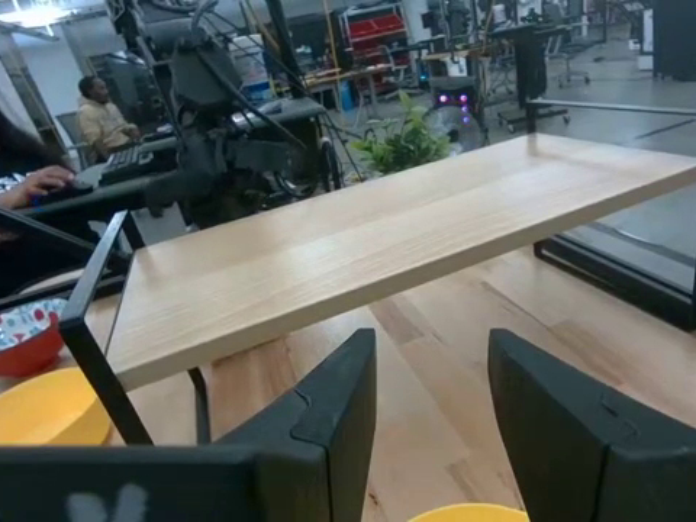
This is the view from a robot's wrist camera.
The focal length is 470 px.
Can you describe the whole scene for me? Your dark gripper fingers point toward a pale wooden shelf on black metal legs, which stands on a wooden tabletop with red and yellow bowls to the left. Behind it are a leafy green plant, black mechanical equipment and a person sitting in a light-coloured top. The rest of the room looks like a busy workshop with a grey floor, chairs and workbenches.
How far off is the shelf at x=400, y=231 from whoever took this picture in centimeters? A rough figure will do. 31 centimeters
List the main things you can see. Wooden shelf, table, bowls, plant, people, robotic equipment
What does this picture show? A light wooden shelf with a black metal frame stands on a wooden table in front of your gripper, with a workshop-like room behind it.
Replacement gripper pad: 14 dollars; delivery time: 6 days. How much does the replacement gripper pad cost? The replacement gripper pad costs 14 dollars.
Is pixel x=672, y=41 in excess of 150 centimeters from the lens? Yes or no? Yes
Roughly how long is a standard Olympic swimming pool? 50 metres
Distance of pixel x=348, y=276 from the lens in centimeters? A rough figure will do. 27 centimeters
